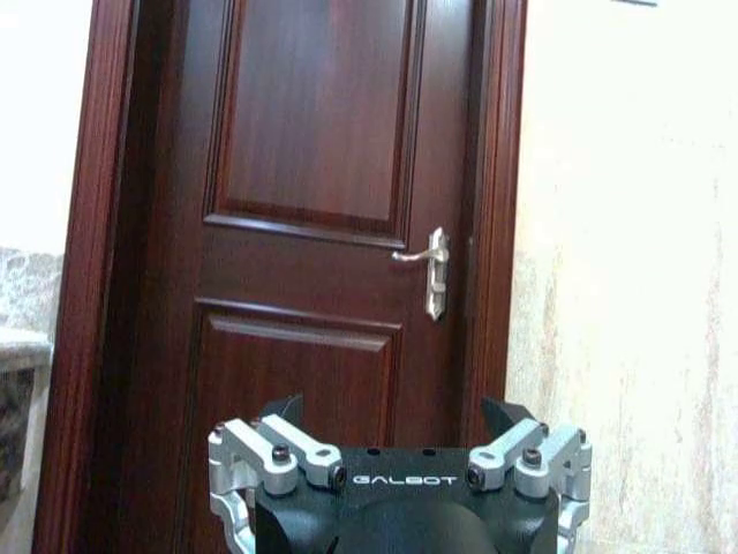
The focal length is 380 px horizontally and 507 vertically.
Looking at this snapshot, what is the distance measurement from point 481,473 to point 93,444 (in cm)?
78.2

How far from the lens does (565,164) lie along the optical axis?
0.735 meters

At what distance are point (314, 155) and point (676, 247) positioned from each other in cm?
74.4

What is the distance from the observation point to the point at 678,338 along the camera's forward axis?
0.727 m

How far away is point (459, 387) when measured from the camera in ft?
2.394

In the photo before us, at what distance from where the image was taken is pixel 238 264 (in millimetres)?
786

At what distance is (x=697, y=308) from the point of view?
73.2cm

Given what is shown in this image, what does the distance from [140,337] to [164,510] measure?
26.7 centimetres

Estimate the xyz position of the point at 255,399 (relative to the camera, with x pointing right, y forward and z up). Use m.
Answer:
(-0.249, 0.772, -0.181)

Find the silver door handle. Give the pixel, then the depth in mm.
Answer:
(437, 255), 790 mm

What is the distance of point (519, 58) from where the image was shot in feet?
2.380

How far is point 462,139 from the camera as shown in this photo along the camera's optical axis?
0.822 m

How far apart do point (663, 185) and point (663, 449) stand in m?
0.386

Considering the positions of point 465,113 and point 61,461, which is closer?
point 61,461

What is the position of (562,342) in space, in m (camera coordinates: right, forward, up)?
(0.355, 0.714, -0.084)

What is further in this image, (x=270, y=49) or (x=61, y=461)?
(x=270, y=49)

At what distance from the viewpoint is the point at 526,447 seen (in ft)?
0.467
